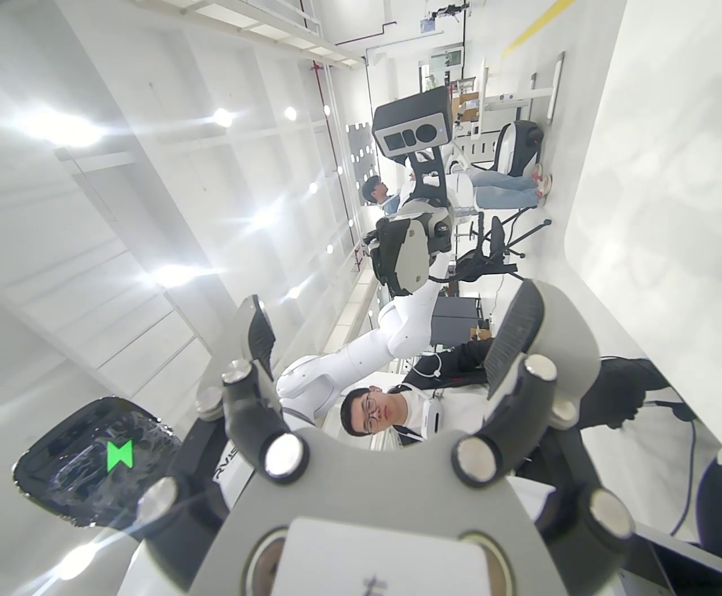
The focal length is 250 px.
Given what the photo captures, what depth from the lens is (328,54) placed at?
5387 mm

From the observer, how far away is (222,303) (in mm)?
3883

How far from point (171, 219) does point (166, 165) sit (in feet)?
2.18

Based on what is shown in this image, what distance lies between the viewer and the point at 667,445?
101.0 centimetres

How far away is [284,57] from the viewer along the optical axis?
471.3 cm

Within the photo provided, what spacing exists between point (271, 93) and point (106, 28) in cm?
213.5

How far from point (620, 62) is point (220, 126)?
4.80 meters

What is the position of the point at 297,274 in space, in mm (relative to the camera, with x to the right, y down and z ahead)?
(-1691, -91, 4997)

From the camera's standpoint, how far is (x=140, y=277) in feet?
10.26

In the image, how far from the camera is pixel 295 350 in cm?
496.0

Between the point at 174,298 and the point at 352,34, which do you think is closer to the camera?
the point at 174,298

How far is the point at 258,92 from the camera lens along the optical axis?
4248mm

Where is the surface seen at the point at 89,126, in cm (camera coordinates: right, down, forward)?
(-308.6, -160.6, 264.1)

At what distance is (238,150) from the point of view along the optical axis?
155.98 inches

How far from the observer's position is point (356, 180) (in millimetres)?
6427

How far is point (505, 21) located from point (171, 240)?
5.59 m

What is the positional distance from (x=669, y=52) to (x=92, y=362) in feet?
14.89

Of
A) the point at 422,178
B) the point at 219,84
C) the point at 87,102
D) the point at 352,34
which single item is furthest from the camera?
the point at 352,34

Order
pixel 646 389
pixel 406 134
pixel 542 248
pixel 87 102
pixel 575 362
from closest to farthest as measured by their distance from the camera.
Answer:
pixel 575 362
pixel 406 134
pixel 646 389
pixel 542 248
pixel 87 102

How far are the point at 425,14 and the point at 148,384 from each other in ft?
26.41

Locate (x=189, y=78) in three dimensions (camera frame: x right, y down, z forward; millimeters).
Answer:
(-2604, -2688, 3392)

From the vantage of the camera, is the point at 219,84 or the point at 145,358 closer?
the point at 145,358

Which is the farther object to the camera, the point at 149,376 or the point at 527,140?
the point at 149,376
